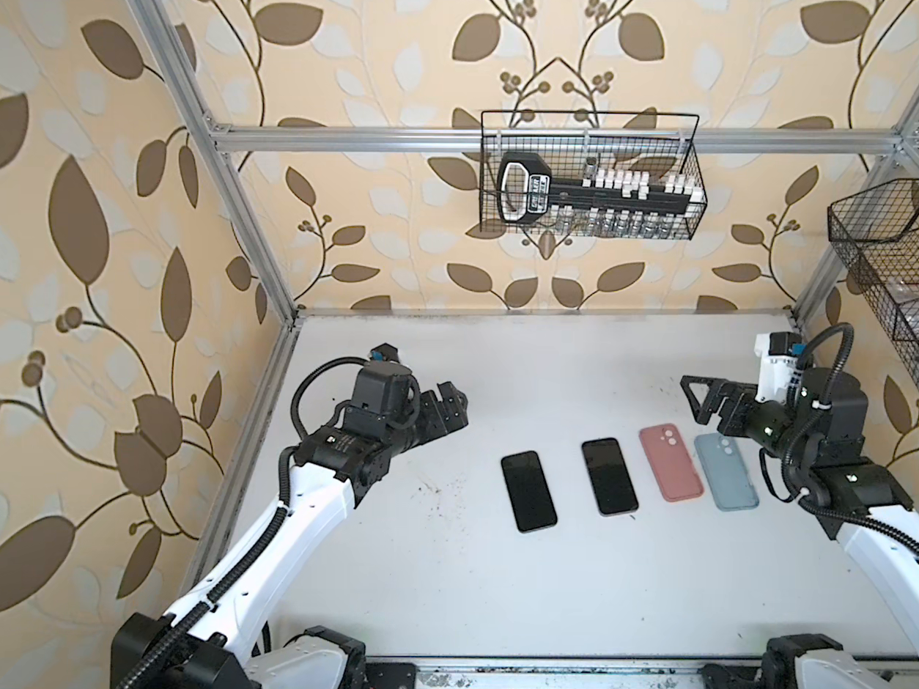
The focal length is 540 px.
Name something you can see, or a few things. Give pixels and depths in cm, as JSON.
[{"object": "phone in pink case", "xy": [613, 492], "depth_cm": 94.7}, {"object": "back wire basket", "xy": [582, 173], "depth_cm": 82.2}, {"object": "black white tool in basket", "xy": [526, 190], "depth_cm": 85.2}, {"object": "aluminium cage frame", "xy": [220, 143], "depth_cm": 93.8}]
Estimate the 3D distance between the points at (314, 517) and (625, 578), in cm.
58.4
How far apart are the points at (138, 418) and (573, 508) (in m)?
0.69
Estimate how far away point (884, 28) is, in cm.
81.2
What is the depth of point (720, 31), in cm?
81.4
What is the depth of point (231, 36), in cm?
82.9
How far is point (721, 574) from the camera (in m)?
0.93
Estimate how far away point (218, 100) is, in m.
0.91
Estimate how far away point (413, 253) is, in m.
1.14
